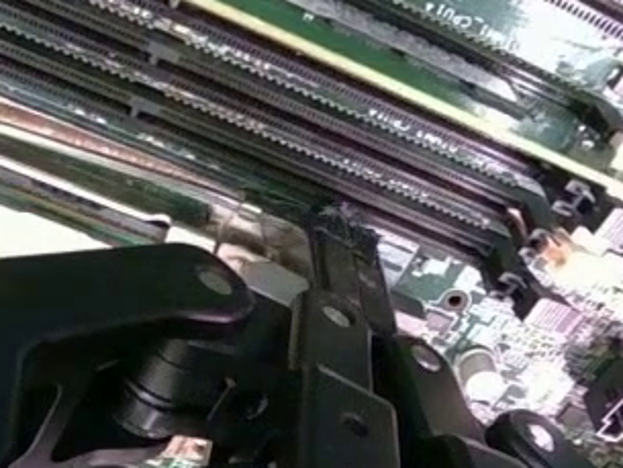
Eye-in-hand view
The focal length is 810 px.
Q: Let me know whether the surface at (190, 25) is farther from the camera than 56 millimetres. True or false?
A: True
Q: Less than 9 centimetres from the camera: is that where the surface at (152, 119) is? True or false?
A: False
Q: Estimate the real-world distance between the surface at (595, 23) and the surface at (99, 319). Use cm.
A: 8.7 centimetres
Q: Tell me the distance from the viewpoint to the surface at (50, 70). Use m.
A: 0.137 metres
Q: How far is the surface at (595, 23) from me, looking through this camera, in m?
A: 0.128 metres
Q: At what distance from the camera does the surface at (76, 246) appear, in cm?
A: 15.0 centimetres
